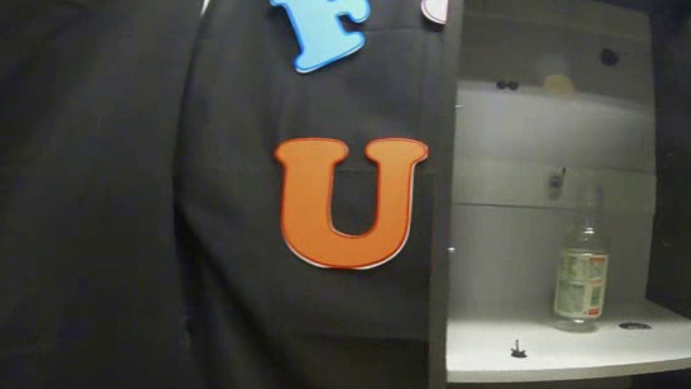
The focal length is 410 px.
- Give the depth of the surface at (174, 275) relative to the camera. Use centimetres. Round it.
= 81
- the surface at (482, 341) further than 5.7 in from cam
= Yes.
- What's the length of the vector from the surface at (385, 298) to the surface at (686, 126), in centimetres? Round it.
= 58
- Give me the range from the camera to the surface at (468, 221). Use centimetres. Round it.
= 50
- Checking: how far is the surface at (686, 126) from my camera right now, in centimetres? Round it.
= 40
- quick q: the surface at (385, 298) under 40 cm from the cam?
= No.
